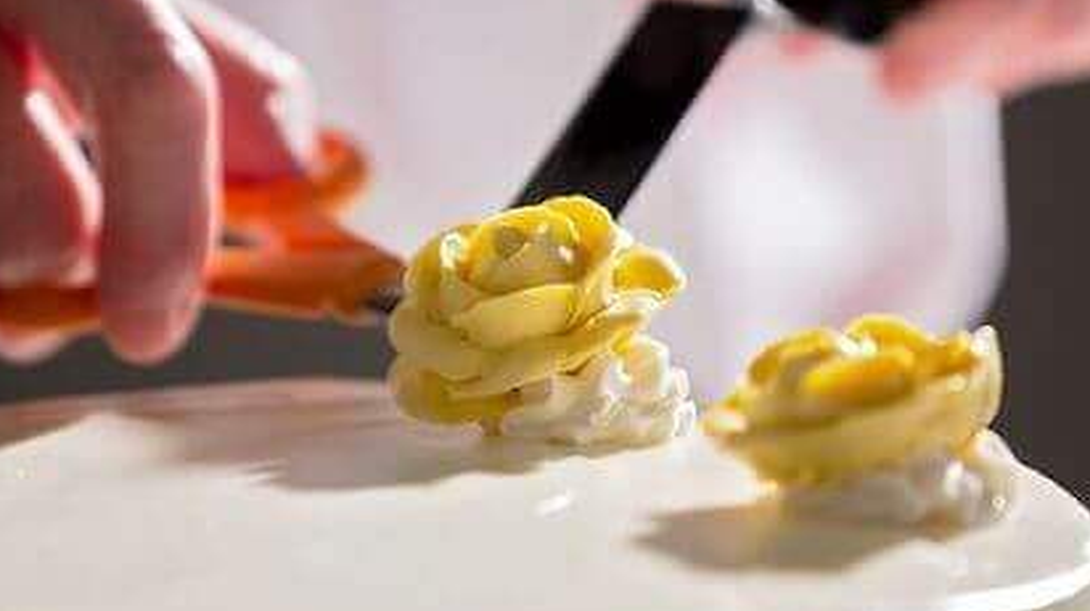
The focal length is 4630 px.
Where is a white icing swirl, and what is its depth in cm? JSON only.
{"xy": [922, 490], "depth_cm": 66.1}
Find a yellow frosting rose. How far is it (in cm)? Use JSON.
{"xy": [519, 308], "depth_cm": 70.4}
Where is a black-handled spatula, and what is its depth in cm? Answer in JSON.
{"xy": [689, 64], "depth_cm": 84.3}
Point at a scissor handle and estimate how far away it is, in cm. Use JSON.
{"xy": [250, 268], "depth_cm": 81.8}
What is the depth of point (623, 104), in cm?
82.9
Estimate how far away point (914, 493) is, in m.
0.660
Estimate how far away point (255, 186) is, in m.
0.857
